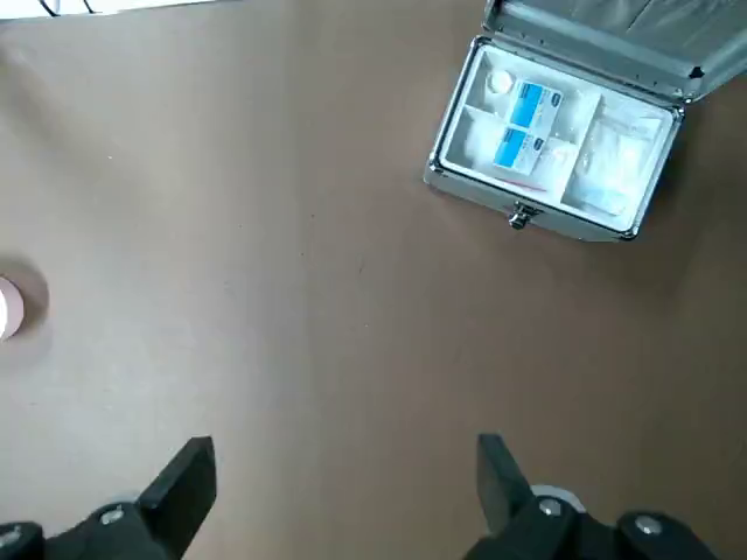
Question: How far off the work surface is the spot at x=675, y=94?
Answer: 0.115 m

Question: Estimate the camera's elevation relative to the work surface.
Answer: 0.632 m

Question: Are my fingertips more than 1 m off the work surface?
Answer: no

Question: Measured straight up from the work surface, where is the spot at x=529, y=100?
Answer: 0.116 m

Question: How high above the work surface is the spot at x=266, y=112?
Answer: 0.000 m

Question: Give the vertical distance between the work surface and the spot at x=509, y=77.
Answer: 0.098 m

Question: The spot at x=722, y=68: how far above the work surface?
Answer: 0.147 m

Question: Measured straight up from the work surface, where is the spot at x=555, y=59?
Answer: 0.114 m

